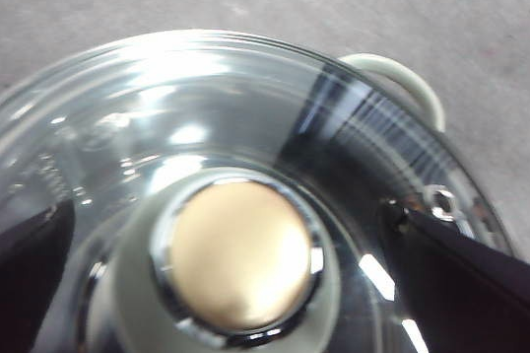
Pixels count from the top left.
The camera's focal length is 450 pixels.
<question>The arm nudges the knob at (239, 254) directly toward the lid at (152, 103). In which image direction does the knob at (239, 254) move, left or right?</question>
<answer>Left</answer>
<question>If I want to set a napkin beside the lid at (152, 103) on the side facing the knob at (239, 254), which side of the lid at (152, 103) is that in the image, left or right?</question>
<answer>Right</answer>
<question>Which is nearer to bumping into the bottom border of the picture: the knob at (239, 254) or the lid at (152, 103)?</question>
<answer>The knob</answer>
